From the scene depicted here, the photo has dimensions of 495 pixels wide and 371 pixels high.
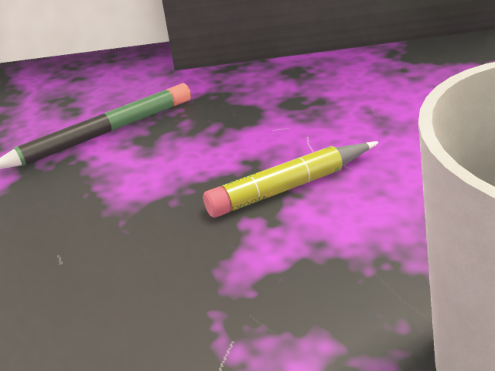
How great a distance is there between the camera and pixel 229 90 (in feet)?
1.183

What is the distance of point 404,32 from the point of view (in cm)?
39.2

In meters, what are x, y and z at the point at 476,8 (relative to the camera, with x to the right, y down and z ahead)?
(0.147, -0.114, 0.387)

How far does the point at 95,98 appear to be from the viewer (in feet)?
1.211

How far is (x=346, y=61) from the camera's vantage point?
378mm

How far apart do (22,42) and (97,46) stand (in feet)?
0.157

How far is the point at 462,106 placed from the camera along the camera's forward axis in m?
0.161

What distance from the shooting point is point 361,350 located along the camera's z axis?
198 mm

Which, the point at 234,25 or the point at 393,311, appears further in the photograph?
the point at 234,25

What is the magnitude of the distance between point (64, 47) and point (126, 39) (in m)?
0.041

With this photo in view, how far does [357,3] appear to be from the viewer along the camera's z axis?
0.377m

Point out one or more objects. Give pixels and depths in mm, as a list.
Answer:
- pen (94,127): 323 mm

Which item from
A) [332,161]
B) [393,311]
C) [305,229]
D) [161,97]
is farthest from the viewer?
[161,97]

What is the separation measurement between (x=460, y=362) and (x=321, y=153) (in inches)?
5.16

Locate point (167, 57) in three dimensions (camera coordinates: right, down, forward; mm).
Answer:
(-55, -87, 410)

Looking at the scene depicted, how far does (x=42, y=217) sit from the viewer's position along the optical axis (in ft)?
0.900

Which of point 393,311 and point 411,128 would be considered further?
point 411,128

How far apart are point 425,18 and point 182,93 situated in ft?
0.546
